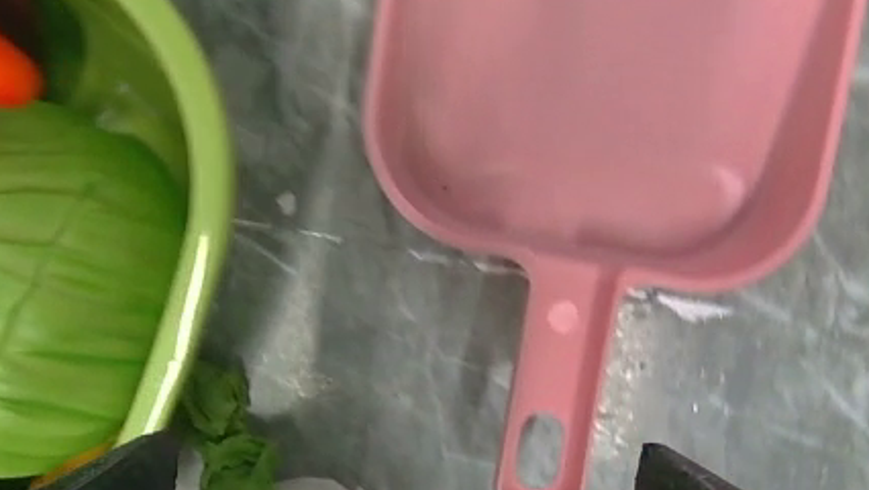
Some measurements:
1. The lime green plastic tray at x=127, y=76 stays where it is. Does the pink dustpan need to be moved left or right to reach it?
Left.
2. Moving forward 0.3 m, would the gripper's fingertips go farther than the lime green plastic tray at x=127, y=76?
Yes.
